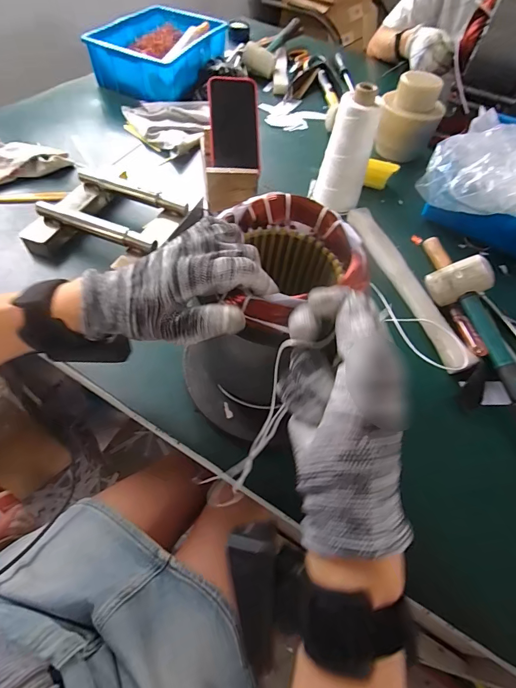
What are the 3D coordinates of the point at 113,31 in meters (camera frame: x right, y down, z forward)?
(-0.312, -0.675, 0.781)

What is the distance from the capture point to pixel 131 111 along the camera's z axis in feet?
2.365

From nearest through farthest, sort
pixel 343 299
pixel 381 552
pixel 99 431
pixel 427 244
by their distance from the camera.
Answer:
1. pixel 381 552
2. pixel 343 299
3. pixel 427 244
4. pixel 99 431

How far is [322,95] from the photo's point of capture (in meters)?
0.825

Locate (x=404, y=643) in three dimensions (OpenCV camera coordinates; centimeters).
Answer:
(7.0, 14.2, 17.1)

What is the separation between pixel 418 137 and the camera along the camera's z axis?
661mm

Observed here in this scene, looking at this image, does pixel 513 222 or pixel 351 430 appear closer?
pixel 351 430

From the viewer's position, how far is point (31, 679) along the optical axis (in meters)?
0.247

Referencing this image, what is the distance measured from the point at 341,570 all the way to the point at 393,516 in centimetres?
3.9

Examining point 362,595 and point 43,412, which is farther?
point 43,412

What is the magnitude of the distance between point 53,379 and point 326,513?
1.119 metres

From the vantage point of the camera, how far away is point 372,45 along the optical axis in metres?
1.003

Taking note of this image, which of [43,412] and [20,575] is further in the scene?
[43,412]

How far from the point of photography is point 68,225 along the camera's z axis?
0.491m

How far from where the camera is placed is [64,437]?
1033mm

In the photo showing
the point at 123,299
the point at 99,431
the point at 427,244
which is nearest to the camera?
the point at 123,299

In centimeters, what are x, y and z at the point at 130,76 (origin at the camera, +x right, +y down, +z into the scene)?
(-25.6, -53.6, 72.5)

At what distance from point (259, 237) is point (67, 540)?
0.453 m

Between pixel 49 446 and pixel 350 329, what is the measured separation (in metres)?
0.939

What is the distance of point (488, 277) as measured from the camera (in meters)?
0.449

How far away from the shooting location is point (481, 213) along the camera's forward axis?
500 millimetres

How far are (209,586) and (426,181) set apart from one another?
0.598 m

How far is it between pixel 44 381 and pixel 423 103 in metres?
1.165
